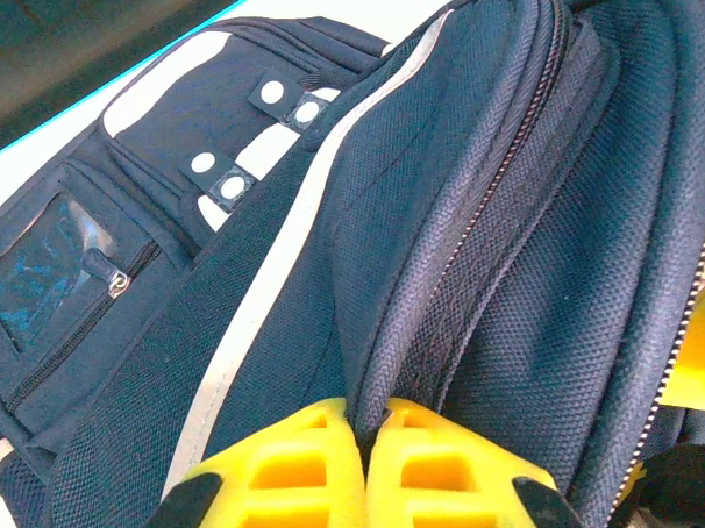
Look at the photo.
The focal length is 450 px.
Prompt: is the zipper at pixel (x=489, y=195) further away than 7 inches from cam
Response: no

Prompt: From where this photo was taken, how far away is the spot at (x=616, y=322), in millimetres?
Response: 77 millimetres

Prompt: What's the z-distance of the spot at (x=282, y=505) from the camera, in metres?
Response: 0.058 metres

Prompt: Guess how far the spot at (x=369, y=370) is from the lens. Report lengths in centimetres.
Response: 8.2 centimetres

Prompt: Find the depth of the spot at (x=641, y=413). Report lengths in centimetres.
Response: 7.3 centimetres

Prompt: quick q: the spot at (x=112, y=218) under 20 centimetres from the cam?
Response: no

